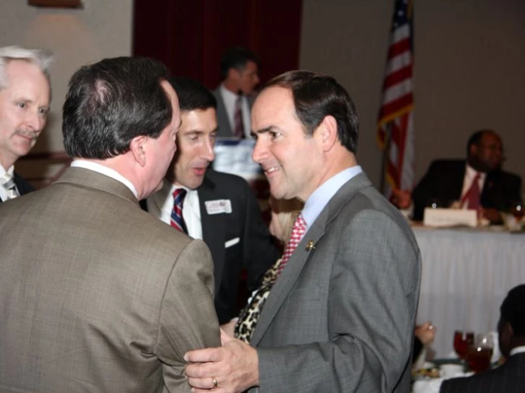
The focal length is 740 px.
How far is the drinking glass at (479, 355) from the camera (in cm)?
295.9
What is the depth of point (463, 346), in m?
3.162
